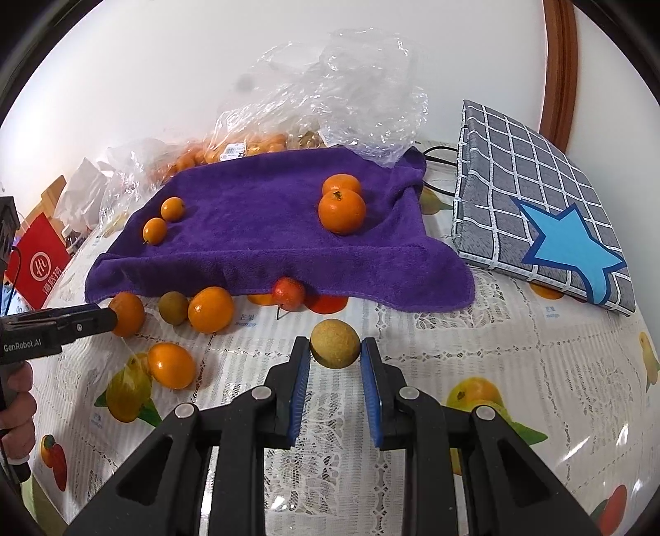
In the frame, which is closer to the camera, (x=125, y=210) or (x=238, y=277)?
(x=238, y=277)

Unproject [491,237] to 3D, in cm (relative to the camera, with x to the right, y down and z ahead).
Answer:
(13.4, -3.7, 18.6)

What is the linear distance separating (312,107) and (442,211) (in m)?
0.263

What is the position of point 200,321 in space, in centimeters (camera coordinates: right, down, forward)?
(-9.4, 2.9, 15.9)

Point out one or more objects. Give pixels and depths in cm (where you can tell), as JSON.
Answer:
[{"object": "orange fruit", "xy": [210, 309], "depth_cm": 16.0}, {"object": "big orange", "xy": [126, 313], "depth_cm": 15.9}, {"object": "blue star", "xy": [549, 215], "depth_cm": 20.4}, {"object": "purple towel", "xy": [264, 231], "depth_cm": 24.2}, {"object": "small red fruit", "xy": [289, 293], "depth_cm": 17.3}, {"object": "red bag", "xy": [39, 264]}]

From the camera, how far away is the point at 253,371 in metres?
0.152

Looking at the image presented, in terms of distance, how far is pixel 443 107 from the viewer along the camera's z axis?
383 mm

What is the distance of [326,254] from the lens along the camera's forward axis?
0.167 metres

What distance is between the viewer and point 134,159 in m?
0.291

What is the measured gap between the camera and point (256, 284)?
18.8 cm

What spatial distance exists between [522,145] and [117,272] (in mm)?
534

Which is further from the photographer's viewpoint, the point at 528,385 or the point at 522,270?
the point at 522,270

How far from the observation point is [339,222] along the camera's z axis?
212mm

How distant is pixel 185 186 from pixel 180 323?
0.248 m

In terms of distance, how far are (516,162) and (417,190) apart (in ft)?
0.596

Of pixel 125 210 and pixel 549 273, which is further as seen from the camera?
pixel 125 210

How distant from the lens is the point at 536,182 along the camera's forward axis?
0.232 meters

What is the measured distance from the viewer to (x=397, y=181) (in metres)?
0.230
